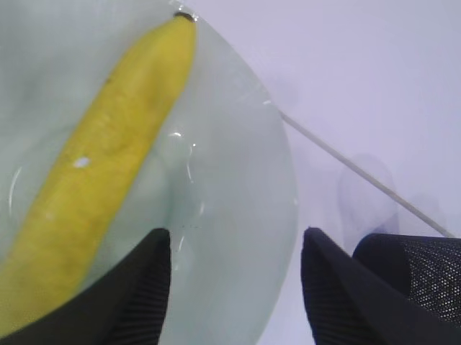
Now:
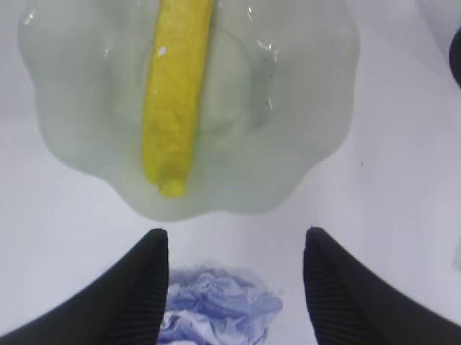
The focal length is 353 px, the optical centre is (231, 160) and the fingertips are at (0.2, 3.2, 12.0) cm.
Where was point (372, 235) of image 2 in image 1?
out of view
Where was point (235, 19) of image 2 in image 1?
[173, 144]
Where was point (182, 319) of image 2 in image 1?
out of view
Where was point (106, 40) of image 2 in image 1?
out of view
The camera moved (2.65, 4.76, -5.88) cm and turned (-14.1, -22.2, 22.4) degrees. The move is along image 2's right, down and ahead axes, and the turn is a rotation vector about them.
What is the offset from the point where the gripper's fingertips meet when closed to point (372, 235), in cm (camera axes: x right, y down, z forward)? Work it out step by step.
In image 1: out of view, so can't triangulate
Depth ≈ 30.0 cm
Right of the camera = (x − centre x) × depth ÷ focal length = (372 − 231) × 30.0 ÷ 353 = 12.0 cm
Down from the camera = (y − centre y) × depth ÷ focal length = (235 − 160) × 30.0 ÷ 353 = 6.4 cm
Offset = (right, down, depth) − fingertips = (12.0, 6.4, 30.0) − (0.2, 3.2, 12.0) = (11.8, 3.2, 18.0) cm
Between the fingers? no
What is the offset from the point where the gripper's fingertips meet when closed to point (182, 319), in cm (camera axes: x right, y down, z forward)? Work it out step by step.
In image 1: out of view, so can't triangulate
Depth ≈ 23.8 cm
Right of the camera = (x − centre x) × depth ÷ focal length = (182 − 231) × 23.8 ÷ 353 = -3.3 cm
Down from the camera = (y − centre y) × depth ÷ focal length = (319 − 160) × 23.8 ÷ 353 = 10.7 cm
Offset = (right, down, depth) − fingertips = (-3.3, 10.7, 23.8) − (0.2, 3.2, 12.0) = (-3.5, 7.5, 11.8) cm
Between the fingers? no
